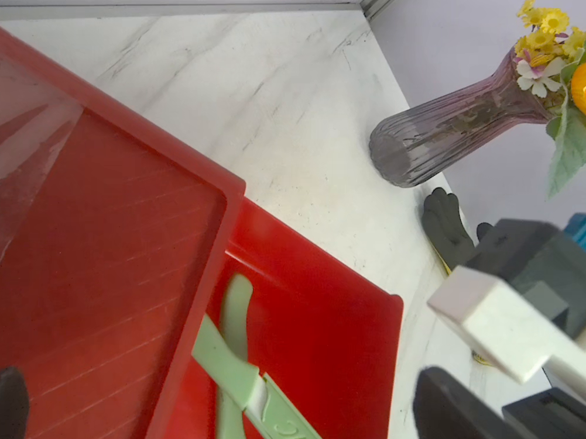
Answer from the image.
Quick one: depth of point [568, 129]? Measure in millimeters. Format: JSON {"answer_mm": 408}
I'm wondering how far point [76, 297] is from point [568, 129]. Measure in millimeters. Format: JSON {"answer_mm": 440}
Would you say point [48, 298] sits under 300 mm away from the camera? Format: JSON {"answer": true}
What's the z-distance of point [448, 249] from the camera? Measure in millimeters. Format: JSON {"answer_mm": 623}
